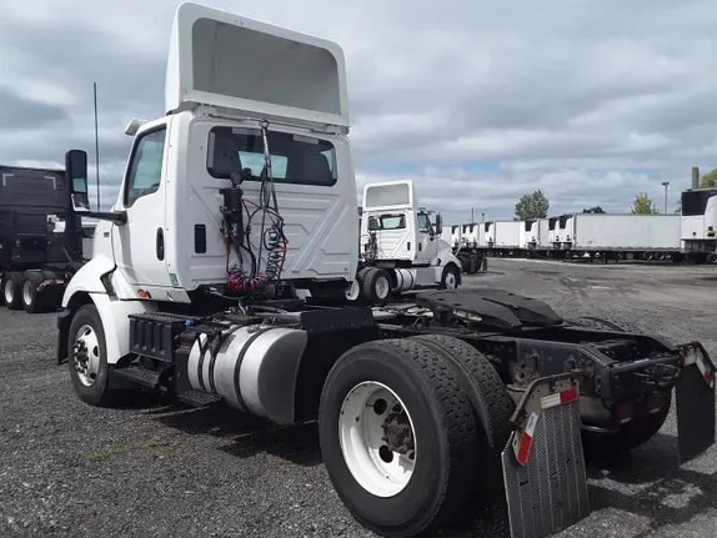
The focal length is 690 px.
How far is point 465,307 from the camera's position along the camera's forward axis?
4.73 meters

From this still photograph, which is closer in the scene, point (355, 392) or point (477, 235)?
point (355, 392)

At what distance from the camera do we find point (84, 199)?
20.2 feet

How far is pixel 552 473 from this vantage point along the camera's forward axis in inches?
134

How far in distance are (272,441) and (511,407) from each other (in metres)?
2.59

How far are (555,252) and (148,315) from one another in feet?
174

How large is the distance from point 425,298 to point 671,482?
79.6 inches

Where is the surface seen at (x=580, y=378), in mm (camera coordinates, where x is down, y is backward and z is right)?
(564, -3559, 1139)

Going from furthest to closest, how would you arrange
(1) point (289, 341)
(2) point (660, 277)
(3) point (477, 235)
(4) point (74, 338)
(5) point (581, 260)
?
1. (3) point (477, 235)
2. (5) point (581, 260)
3. (2) point (660, 277)
4. (4) point (74, 338)
5. (1) point (289, 341)

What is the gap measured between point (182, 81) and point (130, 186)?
1.28 m

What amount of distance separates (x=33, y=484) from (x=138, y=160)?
3026 mm

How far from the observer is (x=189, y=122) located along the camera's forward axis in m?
5.70

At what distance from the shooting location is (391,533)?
12.0 ft

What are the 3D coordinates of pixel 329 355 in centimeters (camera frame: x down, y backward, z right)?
(61, -493, -21)

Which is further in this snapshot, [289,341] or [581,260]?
[581,260]

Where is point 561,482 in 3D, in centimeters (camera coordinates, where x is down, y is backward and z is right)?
(106, -345, 101)

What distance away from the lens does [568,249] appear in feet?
165

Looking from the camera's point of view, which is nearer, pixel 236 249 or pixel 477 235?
pixel 236 249

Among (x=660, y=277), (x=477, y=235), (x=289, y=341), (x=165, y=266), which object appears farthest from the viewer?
(x=477, y=235)

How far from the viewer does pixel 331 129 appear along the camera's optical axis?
669 centimetres

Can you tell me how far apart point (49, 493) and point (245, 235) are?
2.53 metres

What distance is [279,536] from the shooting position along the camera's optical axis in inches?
150

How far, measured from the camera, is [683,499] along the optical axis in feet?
14.0
